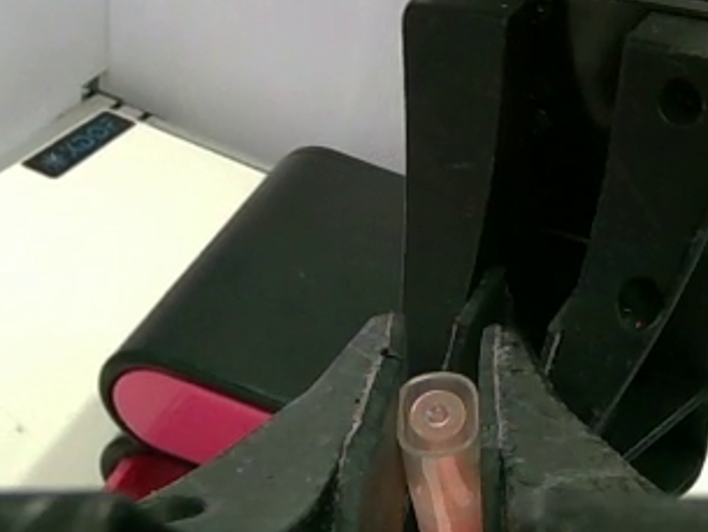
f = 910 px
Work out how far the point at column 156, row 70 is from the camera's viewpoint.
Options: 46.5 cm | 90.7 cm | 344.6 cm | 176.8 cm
90.7 cm
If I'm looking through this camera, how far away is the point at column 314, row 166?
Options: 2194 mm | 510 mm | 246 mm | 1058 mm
510 mm
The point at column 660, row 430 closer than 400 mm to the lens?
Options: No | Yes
Yes
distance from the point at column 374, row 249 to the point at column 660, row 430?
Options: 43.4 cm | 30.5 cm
30.5 cm
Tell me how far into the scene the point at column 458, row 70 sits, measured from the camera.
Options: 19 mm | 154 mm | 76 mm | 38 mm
154 mm
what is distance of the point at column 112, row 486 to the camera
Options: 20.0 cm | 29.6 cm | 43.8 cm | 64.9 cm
43.8 cm
